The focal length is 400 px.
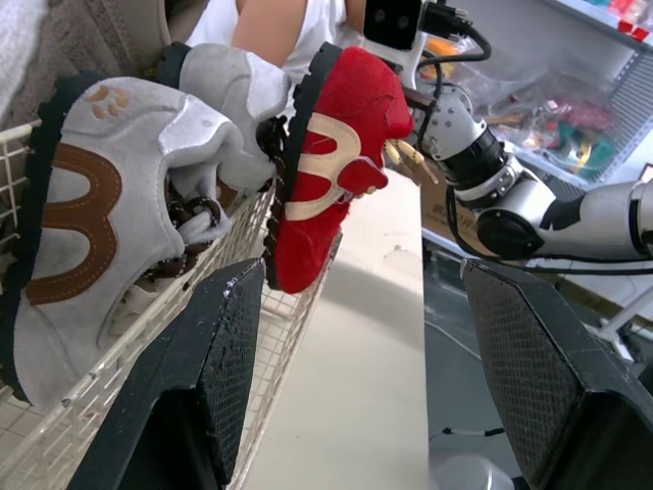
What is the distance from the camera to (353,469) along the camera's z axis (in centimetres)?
29.7

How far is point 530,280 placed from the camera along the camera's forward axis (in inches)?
3.16

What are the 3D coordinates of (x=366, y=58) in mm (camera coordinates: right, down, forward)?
(19, -100, 216)

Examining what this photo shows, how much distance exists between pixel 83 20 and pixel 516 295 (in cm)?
21.8

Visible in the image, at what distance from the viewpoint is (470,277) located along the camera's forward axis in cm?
10.2

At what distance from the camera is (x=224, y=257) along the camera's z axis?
250 mm

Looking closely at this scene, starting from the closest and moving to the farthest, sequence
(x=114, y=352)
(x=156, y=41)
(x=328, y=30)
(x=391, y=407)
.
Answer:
(x=114, y=352) < (x=156, y=41) < (x=391, y=407) < (x=328, y=30)

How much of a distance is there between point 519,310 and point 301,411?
275 mm

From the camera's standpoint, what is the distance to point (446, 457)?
48.5cm

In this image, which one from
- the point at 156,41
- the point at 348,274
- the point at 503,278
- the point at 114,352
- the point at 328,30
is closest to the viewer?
the point at 503,278

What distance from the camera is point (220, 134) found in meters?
0.169

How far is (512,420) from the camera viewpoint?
0.253 feet

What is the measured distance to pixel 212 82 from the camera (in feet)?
0.651

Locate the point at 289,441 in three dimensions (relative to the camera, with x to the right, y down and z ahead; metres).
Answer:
(-0.031, 0.145, 0.293)

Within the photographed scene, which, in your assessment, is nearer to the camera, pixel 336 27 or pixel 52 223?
pixel 52 223

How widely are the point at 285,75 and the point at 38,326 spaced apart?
16.4cm

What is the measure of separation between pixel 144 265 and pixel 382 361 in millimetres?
282

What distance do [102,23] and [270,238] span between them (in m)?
0.138

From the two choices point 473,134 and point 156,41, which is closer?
point 156,41

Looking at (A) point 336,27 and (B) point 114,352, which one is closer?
(B) point 114,352

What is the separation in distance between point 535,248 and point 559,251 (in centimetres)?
2.2

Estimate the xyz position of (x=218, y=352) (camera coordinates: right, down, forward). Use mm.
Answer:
(-19, 18, 68)

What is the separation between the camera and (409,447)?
1.084 ft
